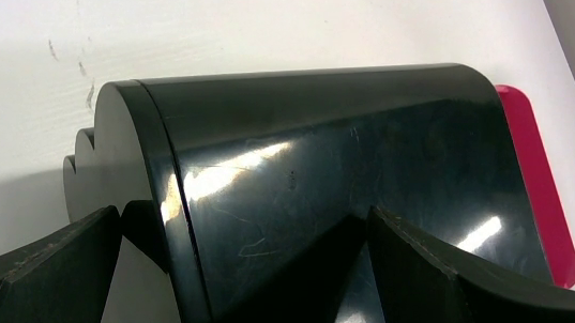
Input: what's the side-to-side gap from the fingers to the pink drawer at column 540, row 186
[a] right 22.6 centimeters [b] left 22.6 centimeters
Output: a
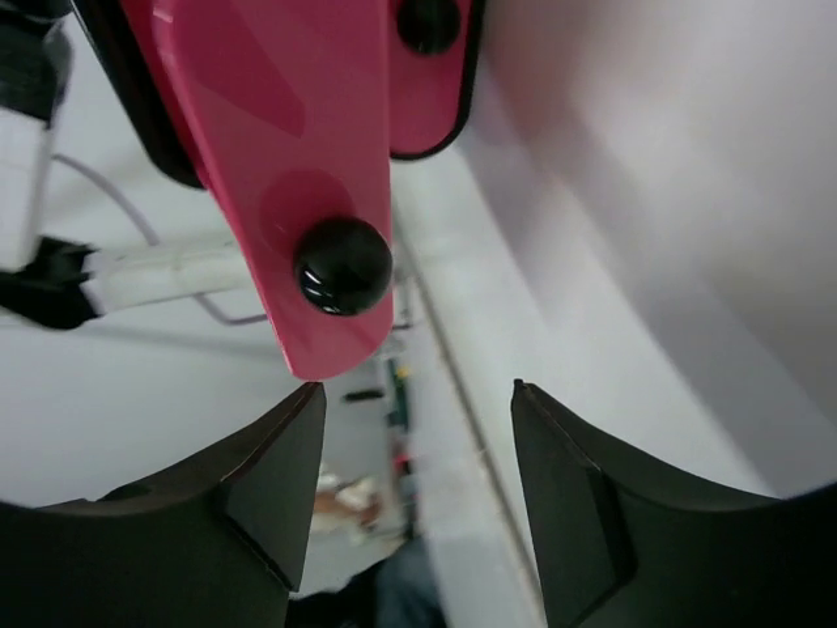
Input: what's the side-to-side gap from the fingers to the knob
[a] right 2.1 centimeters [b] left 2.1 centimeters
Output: b
